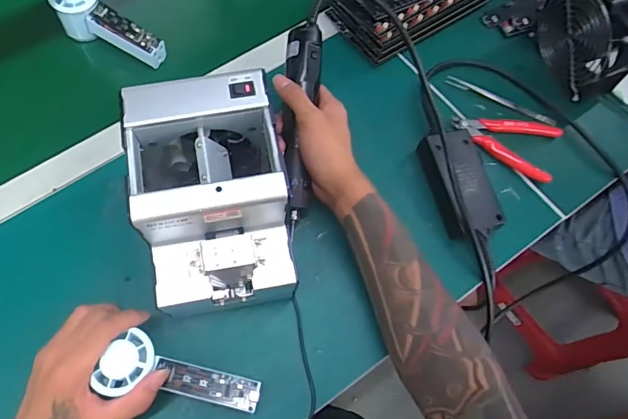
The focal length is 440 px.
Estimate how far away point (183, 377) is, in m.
0.37
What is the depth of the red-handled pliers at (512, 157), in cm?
51.2
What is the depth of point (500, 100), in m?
0.53
